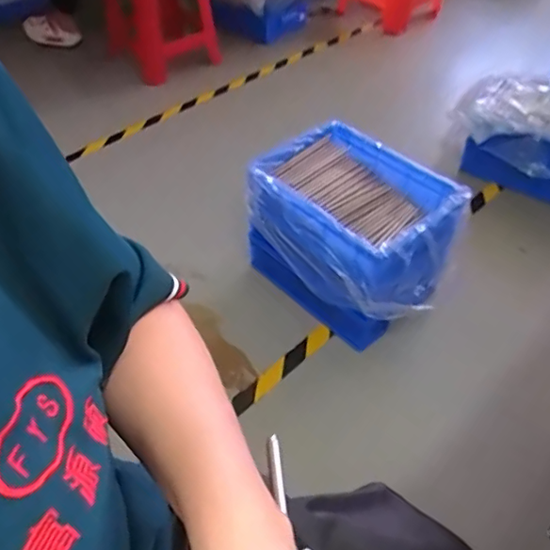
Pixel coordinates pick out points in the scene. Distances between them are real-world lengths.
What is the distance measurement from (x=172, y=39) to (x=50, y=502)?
74.55 inches

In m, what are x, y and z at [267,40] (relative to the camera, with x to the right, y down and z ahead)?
(-0.025, -0.828, 1.942)

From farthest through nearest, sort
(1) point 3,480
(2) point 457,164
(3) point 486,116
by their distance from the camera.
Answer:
(2) point 457,164
(3) point 486,116
(1) point 3,480

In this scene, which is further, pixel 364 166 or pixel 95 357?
pixel 364 166

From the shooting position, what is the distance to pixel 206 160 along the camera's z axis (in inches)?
91.32

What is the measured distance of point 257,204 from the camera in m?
1.20

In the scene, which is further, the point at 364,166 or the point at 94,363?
the point at 364,166

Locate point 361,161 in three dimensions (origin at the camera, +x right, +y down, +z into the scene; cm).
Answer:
(20.2, -26.6, 129.0)

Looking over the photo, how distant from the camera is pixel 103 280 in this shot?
9.57 inches

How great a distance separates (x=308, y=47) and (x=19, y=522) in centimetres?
203.8

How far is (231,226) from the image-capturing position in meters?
2.33

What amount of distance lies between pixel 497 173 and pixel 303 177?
0.65 m

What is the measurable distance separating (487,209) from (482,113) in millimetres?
286

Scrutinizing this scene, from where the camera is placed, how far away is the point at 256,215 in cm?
121.5

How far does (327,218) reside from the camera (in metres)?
1.11

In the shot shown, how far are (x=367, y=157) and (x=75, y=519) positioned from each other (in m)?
1.16

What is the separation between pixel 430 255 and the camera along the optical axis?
1.14 m

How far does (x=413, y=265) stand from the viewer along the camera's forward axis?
44.75 inches

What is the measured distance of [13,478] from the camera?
0.19 meters

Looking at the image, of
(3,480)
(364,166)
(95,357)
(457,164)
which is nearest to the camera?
(3,480)

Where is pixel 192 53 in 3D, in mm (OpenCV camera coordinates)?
(-280, -753, 1873)

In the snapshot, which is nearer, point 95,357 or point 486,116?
point 95,357

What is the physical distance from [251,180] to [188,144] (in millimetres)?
1216
